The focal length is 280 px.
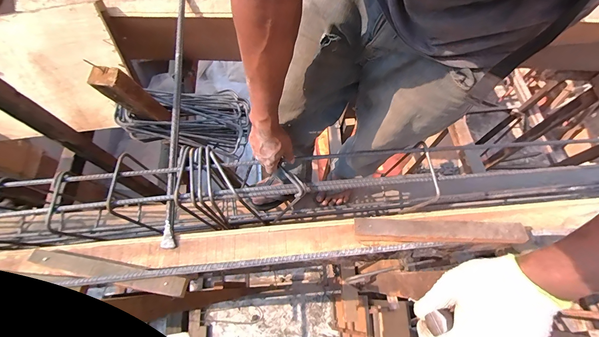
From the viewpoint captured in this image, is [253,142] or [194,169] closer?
[253,142]

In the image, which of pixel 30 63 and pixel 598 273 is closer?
pixel 598 273

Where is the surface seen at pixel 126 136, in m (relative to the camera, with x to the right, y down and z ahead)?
(-1.502, -0.277, 2.434)

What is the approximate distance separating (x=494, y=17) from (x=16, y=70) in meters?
1.33

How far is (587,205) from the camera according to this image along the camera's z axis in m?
0.65

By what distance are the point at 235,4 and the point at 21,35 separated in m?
0.96

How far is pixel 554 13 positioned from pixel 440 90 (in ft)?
0.53

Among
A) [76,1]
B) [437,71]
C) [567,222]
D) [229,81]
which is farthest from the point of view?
[229,81]

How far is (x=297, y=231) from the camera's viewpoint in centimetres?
62.4

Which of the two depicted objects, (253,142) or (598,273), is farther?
(253,142)

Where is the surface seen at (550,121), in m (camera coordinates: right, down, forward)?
(1.460, -0.271, 1.627)

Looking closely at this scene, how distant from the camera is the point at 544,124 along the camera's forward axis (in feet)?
5.45

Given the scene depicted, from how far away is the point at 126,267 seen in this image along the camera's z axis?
573 millimetres

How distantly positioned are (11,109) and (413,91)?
1131 mm

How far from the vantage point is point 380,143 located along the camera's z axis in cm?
61.5

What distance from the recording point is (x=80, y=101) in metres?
1.00

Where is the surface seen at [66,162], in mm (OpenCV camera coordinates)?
(-937, -23, 1123)

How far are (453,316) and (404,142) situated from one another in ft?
1.29

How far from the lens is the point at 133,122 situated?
77.7 cm

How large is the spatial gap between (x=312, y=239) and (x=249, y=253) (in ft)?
0.46

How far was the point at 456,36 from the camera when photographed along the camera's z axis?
363 mm

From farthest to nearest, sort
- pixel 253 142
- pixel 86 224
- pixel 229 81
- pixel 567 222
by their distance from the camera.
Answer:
pixel 229 81 → pixel 86 224 → pixel 567 222 → pixel 253 142

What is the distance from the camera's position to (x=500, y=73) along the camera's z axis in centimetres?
38.1
